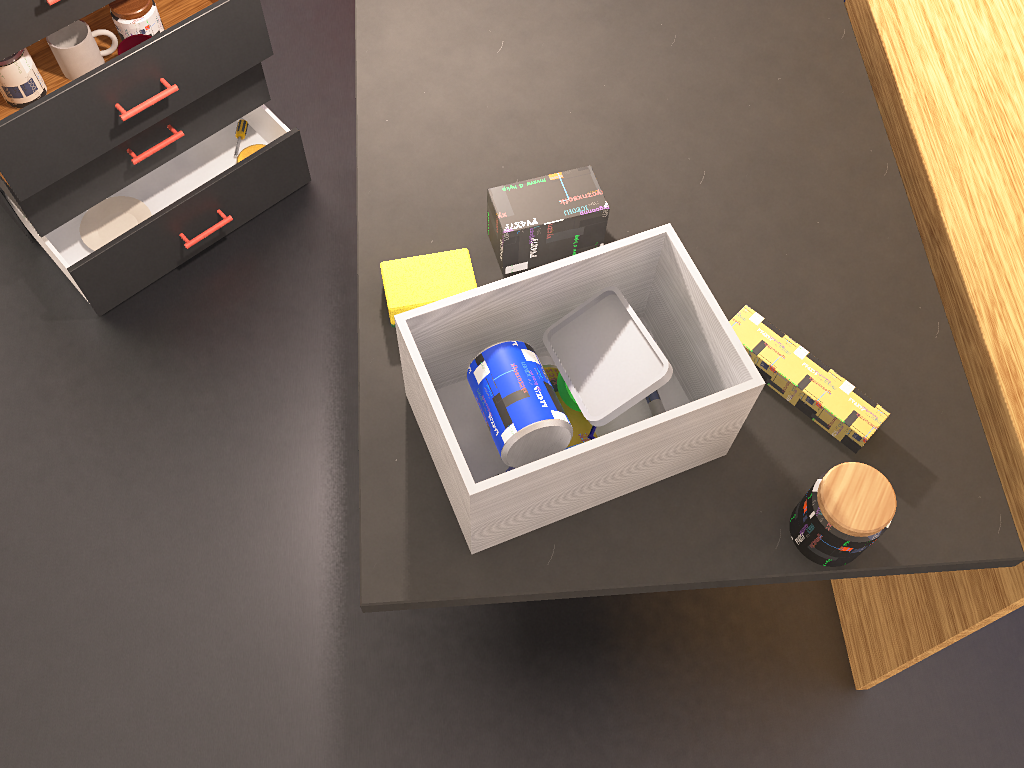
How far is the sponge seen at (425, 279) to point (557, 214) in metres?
0.168 m.
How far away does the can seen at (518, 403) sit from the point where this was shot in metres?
0.932 m.
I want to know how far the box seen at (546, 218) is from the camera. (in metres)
1.124 m.
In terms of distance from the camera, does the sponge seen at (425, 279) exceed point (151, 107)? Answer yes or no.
No.
